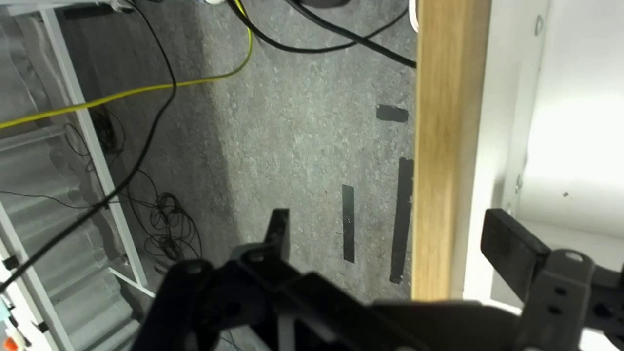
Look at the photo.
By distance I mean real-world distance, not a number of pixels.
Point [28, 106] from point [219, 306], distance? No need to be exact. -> roughly 8 ft
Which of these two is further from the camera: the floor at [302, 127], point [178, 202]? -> point [178, 202]
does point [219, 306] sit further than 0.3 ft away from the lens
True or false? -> true
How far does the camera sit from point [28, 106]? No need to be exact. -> roughly 6 ft
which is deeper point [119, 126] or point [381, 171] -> point [119, 126]
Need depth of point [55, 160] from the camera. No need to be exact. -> roughly 7 ft
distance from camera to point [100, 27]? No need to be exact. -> roughly 6 ft
